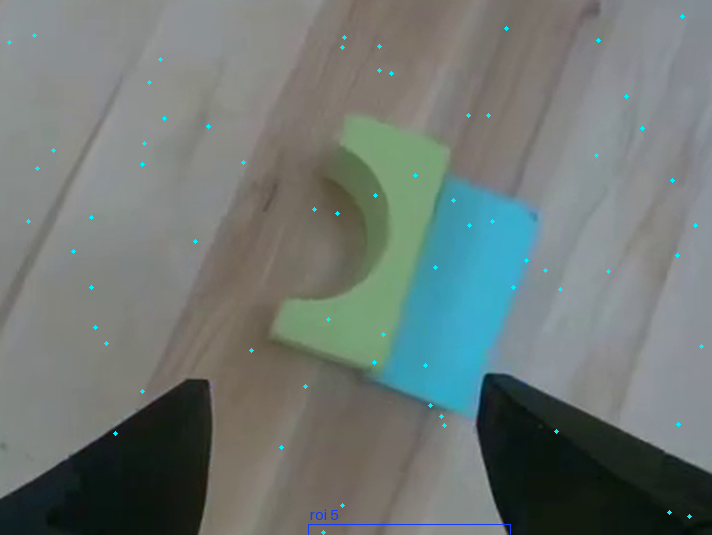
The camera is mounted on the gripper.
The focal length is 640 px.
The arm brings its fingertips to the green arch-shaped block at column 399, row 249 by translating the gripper 18 millimeters to the right, 11 millimeters up and 57 millimeters forward.
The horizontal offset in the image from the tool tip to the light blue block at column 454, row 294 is 35 millimeters to the right.
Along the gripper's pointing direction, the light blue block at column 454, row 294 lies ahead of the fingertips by 66 millimeters.
